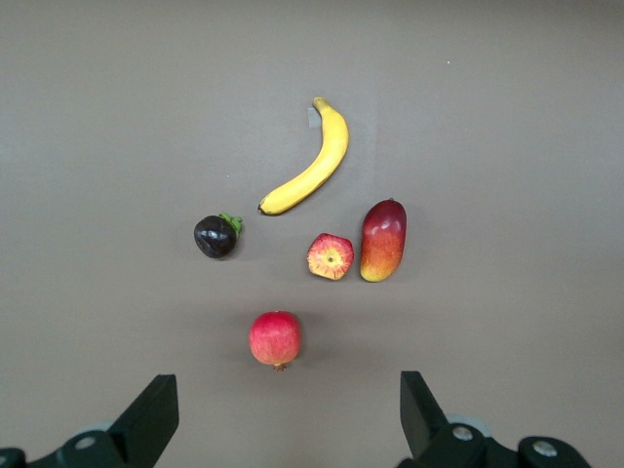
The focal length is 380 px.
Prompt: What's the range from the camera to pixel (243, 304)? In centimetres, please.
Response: 59.3 cm

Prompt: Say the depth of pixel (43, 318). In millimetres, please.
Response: 595 mm

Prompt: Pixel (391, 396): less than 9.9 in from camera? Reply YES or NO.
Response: NO

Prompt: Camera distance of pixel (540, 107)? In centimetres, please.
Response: 56.5 cm

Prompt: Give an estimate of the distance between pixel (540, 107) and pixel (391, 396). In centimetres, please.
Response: 50.2 cm

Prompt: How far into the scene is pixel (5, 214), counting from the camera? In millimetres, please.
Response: 581 mm

